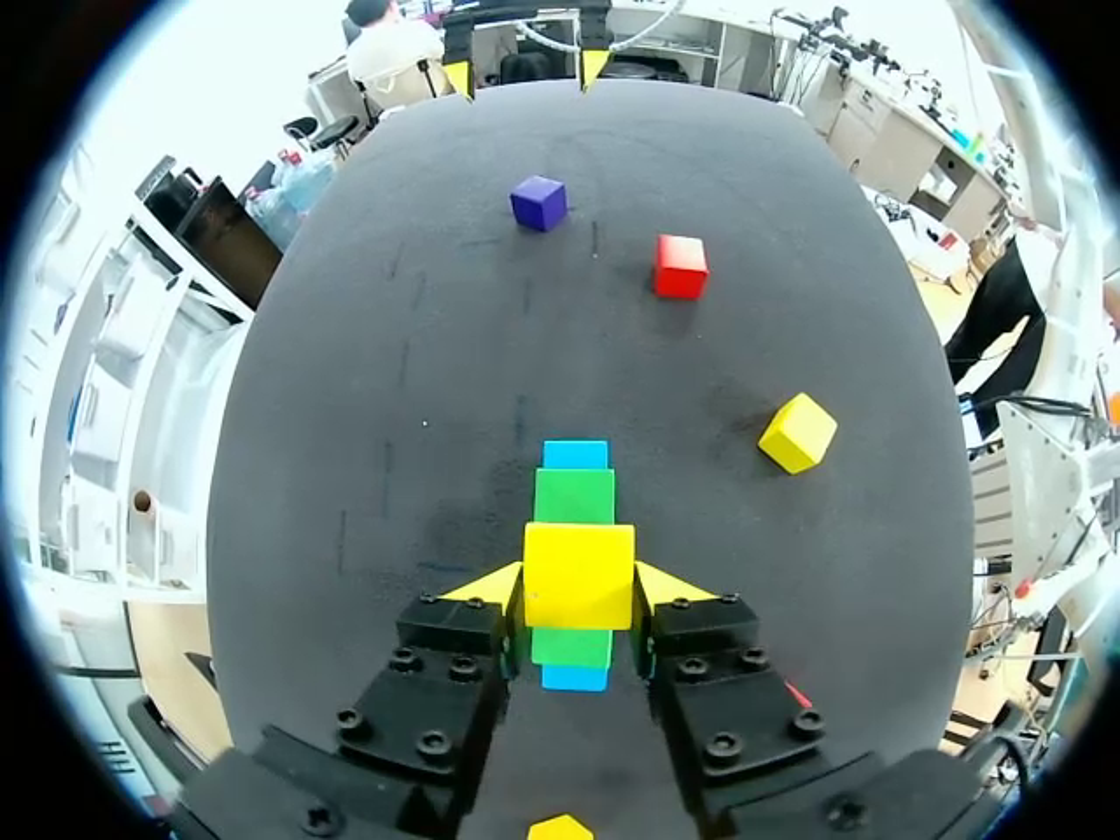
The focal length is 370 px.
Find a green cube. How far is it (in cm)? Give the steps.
Pixel: (578, 497)
Endpoints: (536, 497), (613, 497)
Size in pixels = 613 - 536 = 77 px
Real size ~ 2.9 cm
Distance = focal length * real size / size in pixels = 370 * 2.9 / 77 = 13.9 cm
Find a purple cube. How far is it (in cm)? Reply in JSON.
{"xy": [538, 200], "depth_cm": 22.9}
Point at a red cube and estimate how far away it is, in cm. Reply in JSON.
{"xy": [683, 263], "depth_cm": 20.7}
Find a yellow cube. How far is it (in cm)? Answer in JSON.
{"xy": [798, 433], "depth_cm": 17.1}
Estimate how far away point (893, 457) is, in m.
0.192
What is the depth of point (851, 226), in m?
0.260
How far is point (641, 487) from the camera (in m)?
0.197
